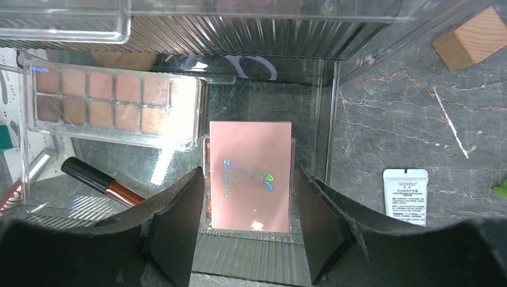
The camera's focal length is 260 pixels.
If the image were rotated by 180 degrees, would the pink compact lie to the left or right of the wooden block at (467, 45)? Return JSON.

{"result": "right"}

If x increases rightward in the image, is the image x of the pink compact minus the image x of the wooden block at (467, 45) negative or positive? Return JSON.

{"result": "negative"}

